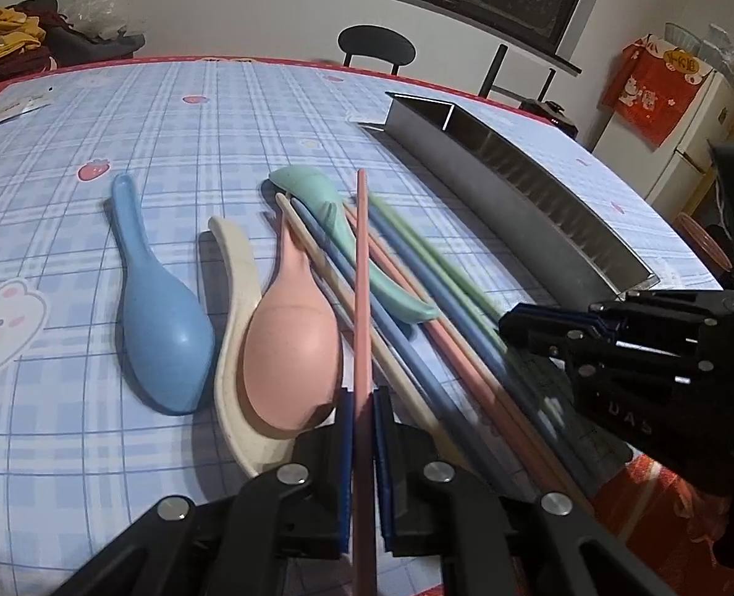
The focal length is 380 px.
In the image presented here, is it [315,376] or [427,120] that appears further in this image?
[427,120]

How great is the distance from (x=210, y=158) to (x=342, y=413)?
22.5 centimetres

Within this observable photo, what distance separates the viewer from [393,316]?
0.573ft

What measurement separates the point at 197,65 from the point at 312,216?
40.2cm

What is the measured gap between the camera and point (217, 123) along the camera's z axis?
0.291 m

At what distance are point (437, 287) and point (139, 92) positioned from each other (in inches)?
14.82

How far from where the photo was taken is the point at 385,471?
0.079 meters

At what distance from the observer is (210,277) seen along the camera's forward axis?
0.172m

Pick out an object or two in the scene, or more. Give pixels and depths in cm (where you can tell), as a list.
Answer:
- black chair (377,47): 101.6 cm
- pink chopstick (361,282): 15.1 cm
- fridge (687,115)
- checked blue cloth (51,171): 19.4 cm

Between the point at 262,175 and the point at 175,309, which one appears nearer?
the point at 175,309

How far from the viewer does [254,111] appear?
325 mm

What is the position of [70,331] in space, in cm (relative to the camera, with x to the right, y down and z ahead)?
(-12.8, 1.3, 12.8)

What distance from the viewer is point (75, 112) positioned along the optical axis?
260mm

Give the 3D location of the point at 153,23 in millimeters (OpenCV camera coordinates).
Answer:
(-662, -873, 818)

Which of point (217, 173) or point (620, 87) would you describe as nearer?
point (217, 173)

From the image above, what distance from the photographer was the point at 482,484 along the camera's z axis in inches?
2.82

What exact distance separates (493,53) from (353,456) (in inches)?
68.31

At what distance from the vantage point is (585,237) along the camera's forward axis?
0.945 feet
